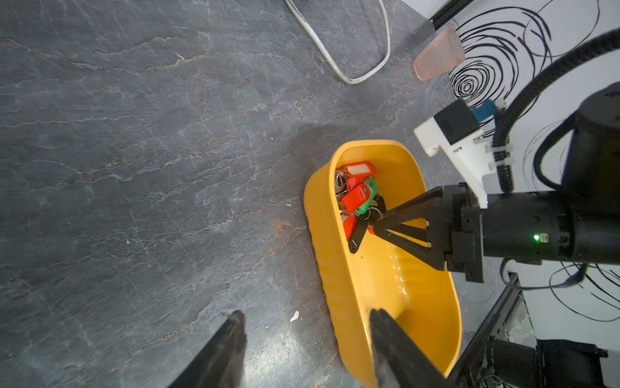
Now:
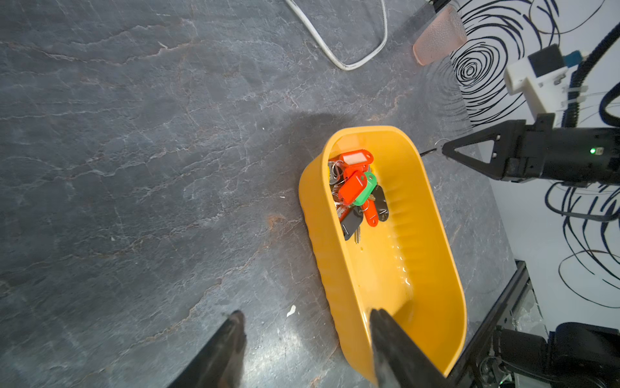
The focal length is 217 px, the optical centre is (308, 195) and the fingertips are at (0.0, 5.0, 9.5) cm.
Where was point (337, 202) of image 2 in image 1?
[340, 209]
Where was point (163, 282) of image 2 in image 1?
[174, 285]
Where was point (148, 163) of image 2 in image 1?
[163, 169]
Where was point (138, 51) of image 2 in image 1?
[156, 61]
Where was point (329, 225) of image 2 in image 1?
[334, 234]
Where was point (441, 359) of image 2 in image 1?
[439, 362]
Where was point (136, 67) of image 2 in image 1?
[155, 77]
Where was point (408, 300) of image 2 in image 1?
[405, 309]
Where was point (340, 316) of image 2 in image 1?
[340, 322]
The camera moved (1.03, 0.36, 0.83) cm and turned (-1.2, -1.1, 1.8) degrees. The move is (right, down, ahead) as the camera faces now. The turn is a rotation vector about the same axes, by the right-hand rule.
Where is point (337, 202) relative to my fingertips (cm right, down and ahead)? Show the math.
Match in image 1: (340, 209)
Lens distortion: small
Without the rotation = (340, 209) rotated by (1.2, 1.1, -1.8) degrees = (345, 203)
Disparity in x = 345 - 337 = 8 px, too small to triangulate
Depth ≈ 25.3 cm
Right of the camera = (x - centre x) × depth / focal length = (337 - 308) × 25.3 / 217 = 3.4 cm
Down from the camera = (y - centre y) × depth / focal length = (202 - 195) × 25.3 / 217 = 0.8 cm
Offset = (right, down, depth) - fingertips = (3.4, 0.8, 25.3) - (0.0, 5.0, 9.5) = (3.4, -4.2, 15.8) cm
Between the fingers? no
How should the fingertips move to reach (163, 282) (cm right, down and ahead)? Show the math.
Match in image 1: (174, 285)
Lens distortion: small
Without the rotation = (174, 285) rotated by (1.2, 1.1, -1.8) degrees = (184, 283)
Disparity in x = 184 - 163 = 21 px
Pixels from centre = 184 - 308 = -124 px
Depth = (focal length × move right - pixels from centre × move ahead) / disparity = (217 × 1.03 - (-124) × 0.83) / 21 = (223.51 - (-102.92)) / 21 = 326.43 / 21 = 15.5 cm
Right of the camera ≈ -10.3 cm
Down from the camera ≈ 5.8 cm
Offset = (right, down, depth) - fingertips = (-10.3, 5.8, 15.5) - (0.0, 5.0, 9.5) = (-10.3, 0.8, 6.0) cm
Between the fingers? no
